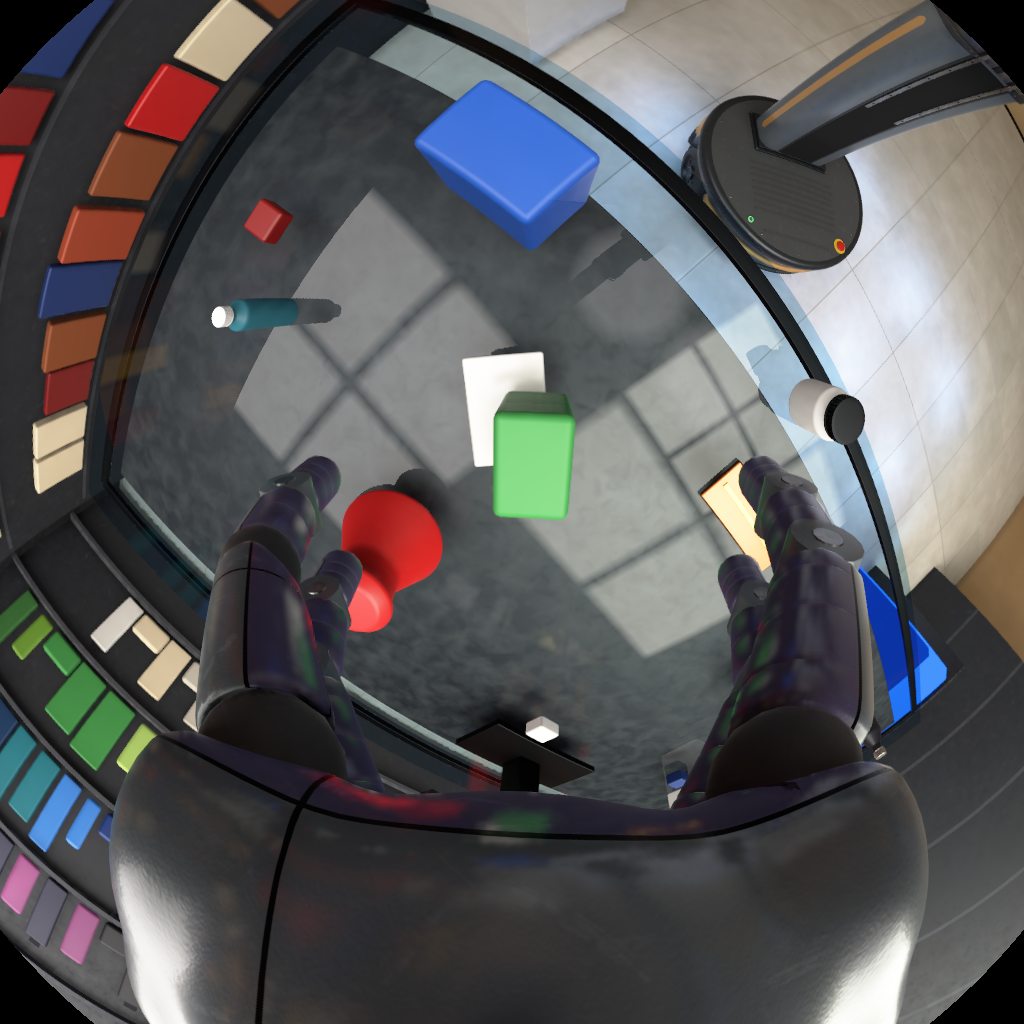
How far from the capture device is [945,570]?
1.430 metres

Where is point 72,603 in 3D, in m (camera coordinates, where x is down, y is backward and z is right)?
(0.440, -1.028, -2.116)

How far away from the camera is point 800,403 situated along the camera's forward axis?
0.375 metres

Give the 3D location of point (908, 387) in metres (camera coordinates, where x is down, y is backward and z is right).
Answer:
(-0.545, -1.060, 1.735)

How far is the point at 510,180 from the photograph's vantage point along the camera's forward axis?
231 millimetres

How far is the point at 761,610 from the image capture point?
116 millimetres

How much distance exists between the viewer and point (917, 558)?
1.415 m

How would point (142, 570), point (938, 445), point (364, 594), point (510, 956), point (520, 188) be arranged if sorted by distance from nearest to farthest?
point (510, 956), point (520, 188), point (364, 594), point (938, 445), point (142, 570)

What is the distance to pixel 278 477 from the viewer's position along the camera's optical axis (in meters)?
0.124

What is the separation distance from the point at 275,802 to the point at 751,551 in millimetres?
591

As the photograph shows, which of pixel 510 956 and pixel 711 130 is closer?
pixel 510 956

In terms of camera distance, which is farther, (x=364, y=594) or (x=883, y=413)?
(x=883, y=413)

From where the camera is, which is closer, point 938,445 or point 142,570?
point 938,445

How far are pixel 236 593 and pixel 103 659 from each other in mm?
2186

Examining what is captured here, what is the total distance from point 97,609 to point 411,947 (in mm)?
2352

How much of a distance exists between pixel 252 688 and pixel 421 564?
453 millimetres

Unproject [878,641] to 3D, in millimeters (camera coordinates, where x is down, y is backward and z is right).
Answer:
(525, -1067, 1486)

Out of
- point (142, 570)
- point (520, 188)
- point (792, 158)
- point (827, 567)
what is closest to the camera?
point (827, 567)

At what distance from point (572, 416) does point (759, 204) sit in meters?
1.062

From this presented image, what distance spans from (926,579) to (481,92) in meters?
2.916

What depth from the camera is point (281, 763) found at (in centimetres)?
3.3

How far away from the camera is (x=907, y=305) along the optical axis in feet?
2.972

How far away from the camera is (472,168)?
0.227 metres
